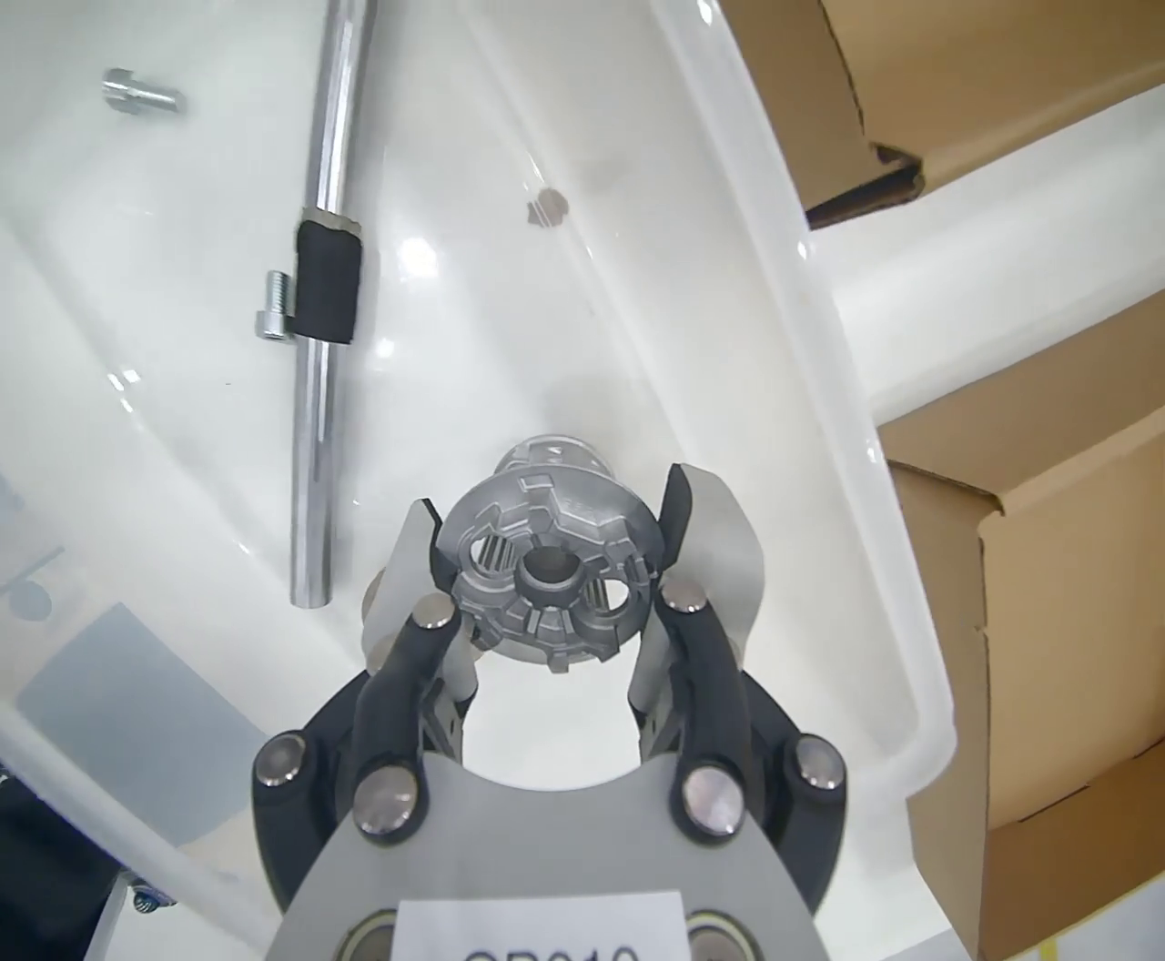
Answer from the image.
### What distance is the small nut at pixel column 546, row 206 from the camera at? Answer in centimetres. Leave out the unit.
14.6

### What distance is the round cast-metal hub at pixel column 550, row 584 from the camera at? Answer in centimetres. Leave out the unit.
11.1

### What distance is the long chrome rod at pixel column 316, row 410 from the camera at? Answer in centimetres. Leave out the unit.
15.5

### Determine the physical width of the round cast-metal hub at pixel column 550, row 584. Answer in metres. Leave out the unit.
0.053

